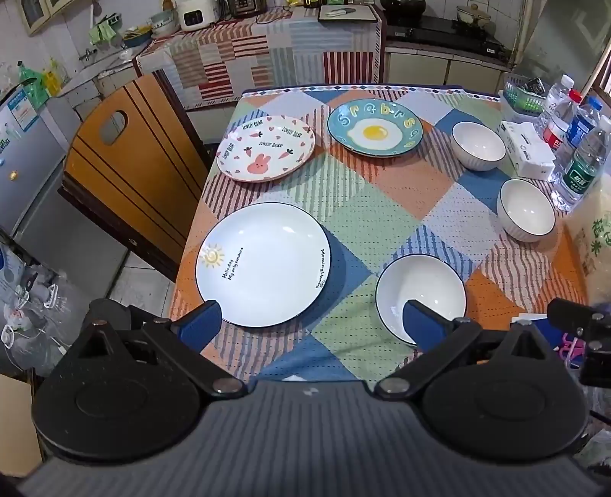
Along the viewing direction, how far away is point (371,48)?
around 114.4 cm

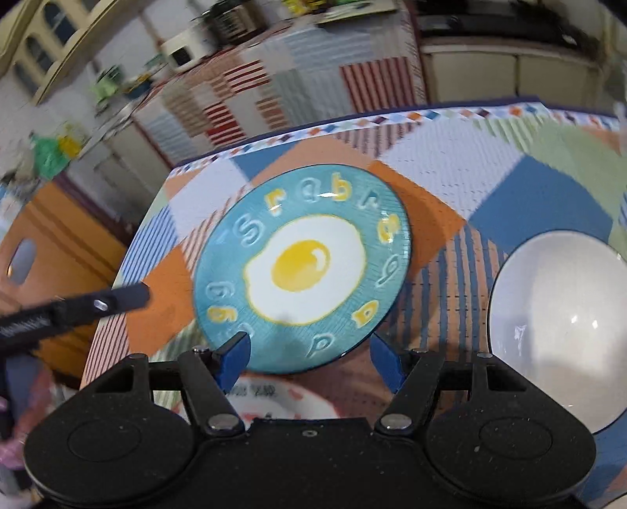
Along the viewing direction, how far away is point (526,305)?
around 13.8 cm

